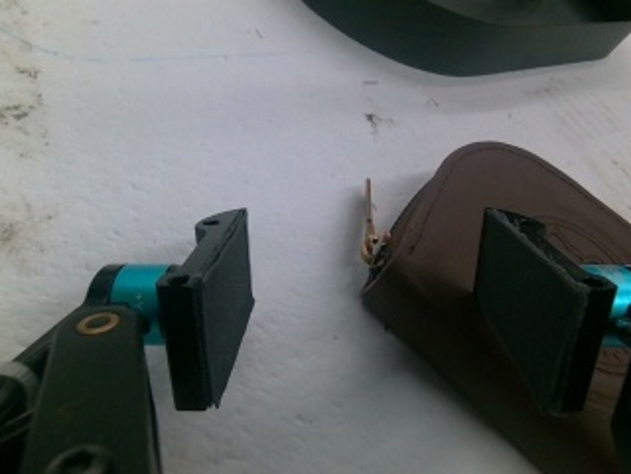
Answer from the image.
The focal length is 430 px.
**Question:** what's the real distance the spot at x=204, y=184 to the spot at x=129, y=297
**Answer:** About 62 mm apart.

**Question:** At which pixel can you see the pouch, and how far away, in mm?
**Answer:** x=462, y=208, 127 mm

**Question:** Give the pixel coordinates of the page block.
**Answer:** I can't spot any page block.

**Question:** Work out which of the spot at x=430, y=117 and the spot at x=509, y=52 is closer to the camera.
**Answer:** Closer: the spot at x=430, y=117

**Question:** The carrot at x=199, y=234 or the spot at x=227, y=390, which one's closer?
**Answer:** I can't spot any carrot.

